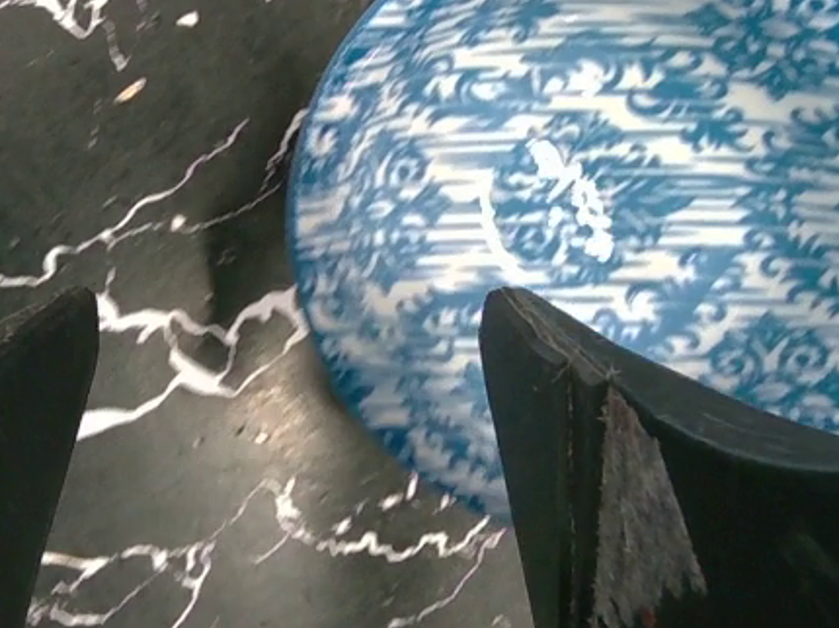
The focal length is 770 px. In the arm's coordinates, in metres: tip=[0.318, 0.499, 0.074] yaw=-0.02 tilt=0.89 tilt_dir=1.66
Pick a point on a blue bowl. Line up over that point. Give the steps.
Blue bowl: at (631, 108)
Spot straight below the gripper: (289, 300)
Error right in the picture: about 0.073 m
Error up in the picture: about 0.041 m
Picture right, in the arm's axes = (cos(yaw), sin(yaw)) = (cos(-0.02), sin(-0.02)) = (1.000, -0.020)
Picture up, in the arm's axes = (-sin(yaw), cos(yaw)) = (0.020, 1.000)
Move = error right * picture right + error up * picture up = 0.073 * (1.000, -0.020) + 0.041 * (0.020, 1.000) = (0.074, 0.040) m
Target = tip + move = (0.318, 0.499) + (0.074, 0.040) = (0.392, 0.539) m
Length of the move = sqrt(0.074^2 + 0.040^2) = 0.084 m
Lined up already (within 0.02 m)? 0.084 >= 0.02, so no
